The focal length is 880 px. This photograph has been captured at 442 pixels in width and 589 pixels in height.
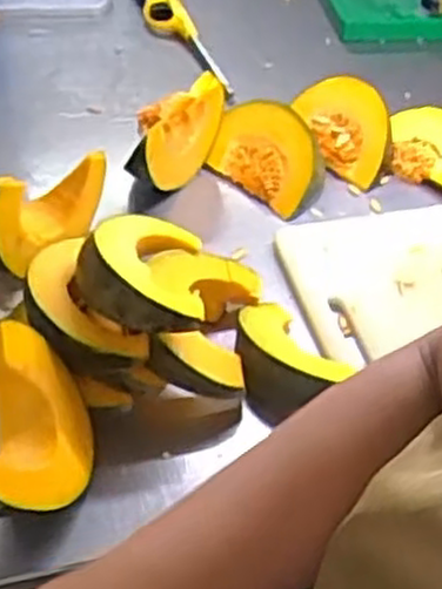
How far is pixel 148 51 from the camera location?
102.3 cm

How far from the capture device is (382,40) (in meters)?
1.04

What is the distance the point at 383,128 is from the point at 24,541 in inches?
19.30

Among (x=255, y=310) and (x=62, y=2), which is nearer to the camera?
(x=255, y=310)

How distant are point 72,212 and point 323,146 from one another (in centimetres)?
26.5

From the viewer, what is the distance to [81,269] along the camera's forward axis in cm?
59.5

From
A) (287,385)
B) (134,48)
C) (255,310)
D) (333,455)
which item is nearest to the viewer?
(333,455)

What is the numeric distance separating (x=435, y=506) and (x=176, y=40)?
34.15 inches

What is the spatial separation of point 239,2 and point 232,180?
405mm

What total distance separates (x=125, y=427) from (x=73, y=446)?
0.168 ft

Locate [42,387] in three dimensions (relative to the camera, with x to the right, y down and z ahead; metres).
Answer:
(-0.110, 0.058, 0.561)

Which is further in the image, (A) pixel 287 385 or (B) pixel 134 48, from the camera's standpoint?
(B) pixel 134 48

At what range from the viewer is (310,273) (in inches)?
27.83

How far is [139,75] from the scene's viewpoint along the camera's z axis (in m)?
0.99

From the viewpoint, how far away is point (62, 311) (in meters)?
0.59

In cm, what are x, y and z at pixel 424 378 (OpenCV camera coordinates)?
(8.8, 3.6, 37.5)

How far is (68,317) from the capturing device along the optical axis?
58.6cm

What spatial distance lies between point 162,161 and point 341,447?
456 mm

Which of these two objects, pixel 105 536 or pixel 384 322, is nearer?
pixel 105 536

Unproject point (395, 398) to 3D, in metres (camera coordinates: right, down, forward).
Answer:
(0.075, 0.045, 0.374)

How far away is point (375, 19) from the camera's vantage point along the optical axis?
1.04m

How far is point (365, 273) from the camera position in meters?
0.70

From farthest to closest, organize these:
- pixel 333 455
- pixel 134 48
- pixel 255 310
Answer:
pixel 134 48, pixel 255 310, pixel 333 455
